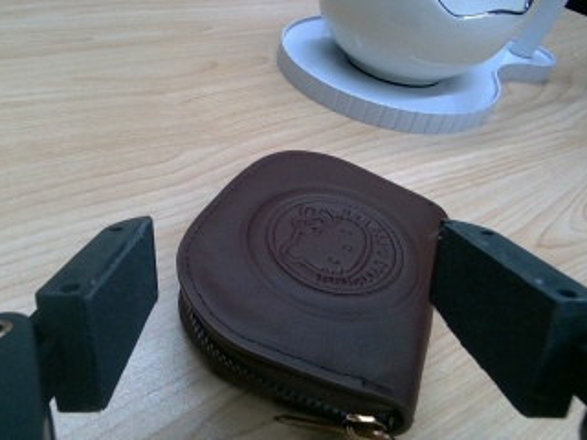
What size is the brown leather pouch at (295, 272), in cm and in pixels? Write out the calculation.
True size ≈ 8.5 cm
Edges: (191, 226), (428, 332)
Apparent size = √((428 − 191)² + (332 − 226)²) = 260 px
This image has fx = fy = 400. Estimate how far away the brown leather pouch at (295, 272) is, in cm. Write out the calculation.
Depth = focal length × true size ÷ apparent size = 400 × 8.5 ÷ 260 = 13.1 cm
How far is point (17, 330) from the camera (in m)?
0.061
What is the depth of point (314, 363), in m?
0.110
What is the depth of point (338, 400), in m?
0.108
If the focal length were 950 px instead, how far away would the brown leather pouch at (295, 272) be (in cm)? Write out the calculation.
Depth = focal length × true size ÷ apparent size = 950 × 8.5 ÷ 260 = 31.1 cm
